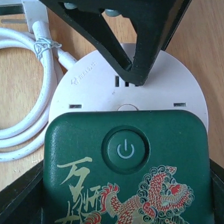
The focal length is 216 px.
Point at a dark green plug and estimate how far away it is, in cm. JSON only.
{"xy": [126, 169], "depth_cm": 6.9}
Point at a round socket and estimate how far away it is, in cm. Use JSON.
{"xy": [182, 90], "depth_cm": 13.4}
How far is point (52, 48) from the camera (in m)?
0.17
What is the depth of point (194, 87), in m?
0.14
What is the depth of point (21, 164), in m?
0.17
